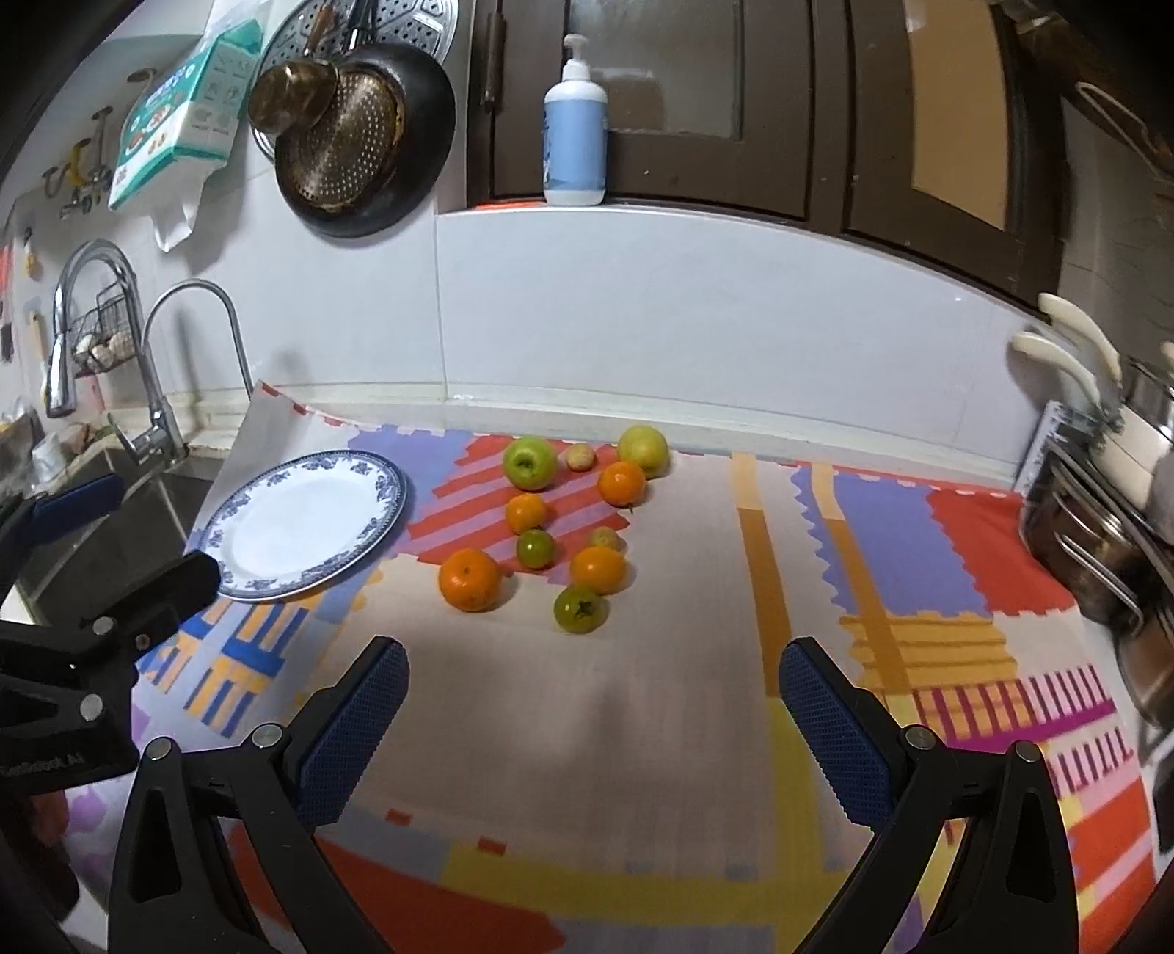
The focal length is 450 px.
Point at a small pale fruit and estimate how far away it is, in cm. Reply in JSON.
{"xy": [580, 455], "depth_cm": 42.6}
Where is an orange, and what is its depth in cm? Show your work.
Position in the image: (470, 574)
Opposite edges: (469, 548), (469, 611)
Size in the image = 611 - 548 = 63 px
True size ≈ 4.1 cm
Depth = focal length · true size / size in the image = 450 · 4.1 / 63 = 29.3 cm
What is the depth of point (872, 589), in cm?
31.1
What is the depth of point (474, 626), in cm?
27.8
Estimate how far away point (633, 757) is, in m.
0.210
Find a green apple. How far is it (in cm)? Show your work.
Position in the image: (527, 461)
Opposite edges: (502, 463), (557, 463)
Size in the image = 557 - 502 = 55 px
True size ≈ 4.7 cm
Depth = focal length · true size / size in the image = 450 · 4.7 / 55 = 38.5 cm
